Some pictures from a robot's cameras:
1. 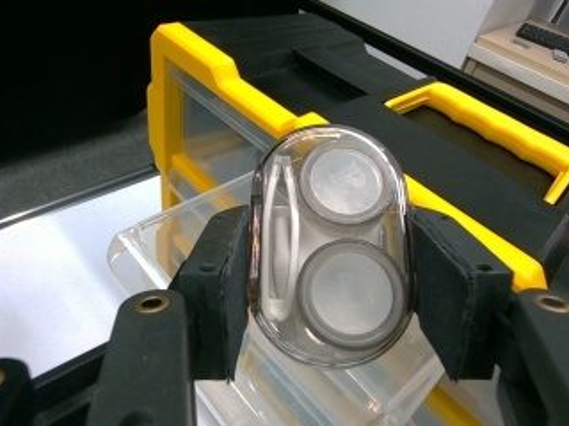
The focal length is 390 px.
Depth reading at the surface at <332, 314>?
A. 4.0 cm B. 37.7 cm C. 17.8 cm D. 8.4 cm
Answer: D
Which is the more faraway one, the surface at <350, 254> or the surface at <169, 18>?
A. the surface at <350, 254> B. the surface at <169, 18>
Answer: B
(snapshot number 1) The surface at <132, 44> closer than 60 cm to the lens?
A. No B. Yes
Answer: A
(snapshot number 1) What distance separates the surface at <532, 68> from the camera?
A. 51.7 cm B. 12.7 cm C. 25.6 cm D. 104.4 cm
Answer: D
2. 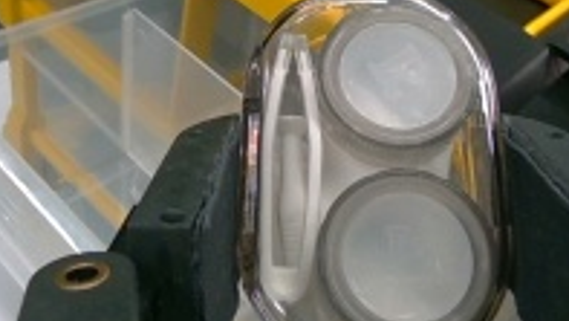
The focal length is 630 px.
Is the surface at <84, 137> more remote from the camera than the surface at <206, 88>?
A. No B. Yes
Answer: B
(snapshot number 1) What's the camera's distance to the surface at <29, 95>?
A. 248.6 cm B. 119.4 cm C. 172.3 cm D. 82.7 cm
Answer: B
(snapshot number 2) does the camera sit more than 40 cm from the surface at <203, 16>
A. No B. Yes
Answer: A
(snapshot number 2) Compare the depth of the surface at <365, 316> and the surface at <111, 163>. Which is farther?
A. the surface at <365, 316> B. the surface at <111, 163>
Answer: B
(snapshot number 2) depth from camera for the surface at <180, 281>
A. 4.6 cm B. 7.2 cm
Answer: B
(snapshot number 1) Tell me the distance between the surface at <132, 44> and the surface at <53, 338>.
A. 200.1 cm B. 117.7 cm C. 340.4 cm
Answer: B
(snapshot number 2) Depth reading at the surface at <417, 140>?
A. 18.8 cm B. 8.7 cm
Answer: B
